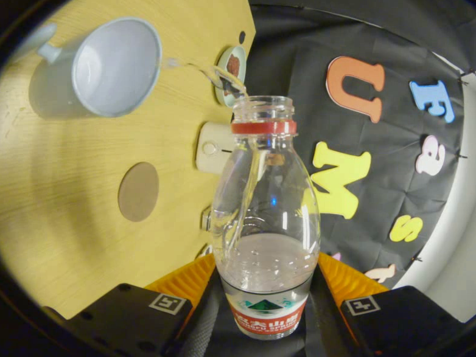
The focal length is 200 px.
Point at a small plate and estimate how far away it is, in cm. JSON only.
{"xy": [235, 50], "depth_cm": 43.4}
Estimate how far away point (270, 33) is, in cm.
65.7
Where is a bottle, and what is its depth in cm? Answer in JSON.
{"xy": [265, 228], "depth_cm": 8.8}
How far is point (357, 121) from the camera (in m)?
0.785
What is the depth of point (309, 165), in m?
0.813
